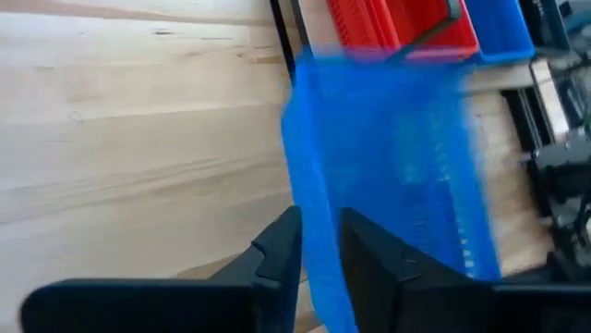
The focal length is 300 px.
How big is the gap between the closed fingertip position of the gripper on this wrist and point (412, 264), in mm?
47

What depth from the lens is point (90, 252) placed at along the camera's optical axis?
22.6 cm

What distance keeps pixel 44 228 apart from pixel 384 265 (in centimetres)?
25.6

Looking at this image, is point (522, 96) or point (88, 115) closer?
point (88, 115)

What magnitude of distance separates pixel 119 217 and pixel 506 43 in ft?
1.523

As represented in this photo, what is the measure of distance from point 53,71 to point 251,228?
0.676 ft

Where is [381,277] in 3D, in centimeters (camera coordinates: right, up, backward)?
(1.8, -2.4, -6.5)

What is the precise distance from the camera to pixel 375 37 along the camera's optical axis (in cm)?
25.5

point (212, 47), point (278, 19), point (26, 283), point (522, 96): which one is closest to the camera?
point (26, 283)

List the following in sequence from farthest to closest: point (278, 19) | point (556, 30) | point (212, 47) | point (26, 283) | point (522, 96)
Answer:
1. point (522, 96)
2. point (556, 30)
3. point (278, 19)
4. point (212, 47)
5. point (26, 283)

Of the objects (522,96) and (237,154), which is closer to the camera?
(237,154)

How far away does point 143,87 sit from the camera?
0.859 ft

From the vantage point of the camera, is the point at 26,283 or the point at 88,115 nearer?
the point at 26,283

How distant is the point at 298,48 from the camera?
0.343 meters

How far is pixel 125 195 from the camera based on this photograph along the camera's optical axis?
9.47 inches

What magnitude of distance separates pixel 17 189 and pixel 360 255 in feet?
0.839

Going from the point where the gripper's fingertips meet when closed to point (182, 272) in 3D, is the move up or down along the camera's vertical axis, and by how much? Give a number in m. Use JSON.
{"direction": "down", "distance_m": 0.067}

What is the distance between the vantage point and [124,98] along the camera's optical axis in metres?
0.253

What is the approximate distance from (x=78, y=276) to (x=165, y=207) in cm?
7.6

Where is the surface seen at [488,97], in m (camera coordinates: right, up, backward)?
(0.320, 0.120, -0.498)

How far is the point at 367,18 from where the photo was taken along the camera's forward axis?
25.8cm

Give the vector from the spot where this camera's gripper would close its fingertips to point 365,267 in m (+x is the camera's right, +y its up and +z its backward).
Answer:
(0.007, -0.005, 0.035)

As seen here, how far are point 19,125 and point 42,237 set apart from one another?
0.084m

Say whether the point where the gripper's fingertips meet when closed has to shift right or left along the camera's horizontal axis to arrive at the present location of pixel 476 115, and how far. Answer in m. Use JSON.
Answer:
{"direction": "right", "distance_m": 0.277}

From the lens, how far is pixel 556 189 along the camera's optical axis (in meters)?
0.486

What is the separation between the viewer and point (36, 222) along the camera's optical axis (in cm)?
21.5

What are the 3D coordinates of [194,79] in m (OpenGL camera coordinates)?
(-0.098, 0.086, -0.283)
